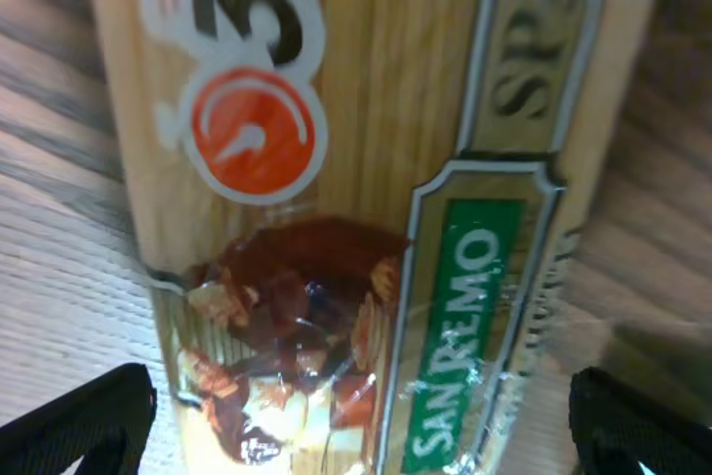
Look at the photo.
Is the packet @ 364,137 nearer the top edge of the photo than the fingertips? yes
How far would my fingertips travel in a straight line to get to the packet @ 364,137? roughly 0.059 metres
